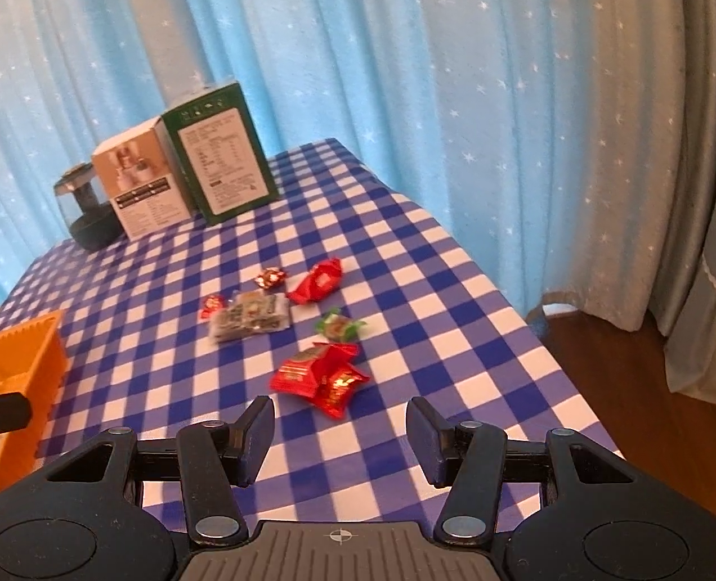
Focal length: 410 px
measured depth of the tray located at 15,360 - 446 mm
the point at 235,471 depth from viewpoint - 86 mm
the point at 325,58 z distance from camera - 783 mm
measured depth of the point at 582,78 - 827 mm
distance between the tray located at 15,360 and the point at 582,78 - 1264 mm
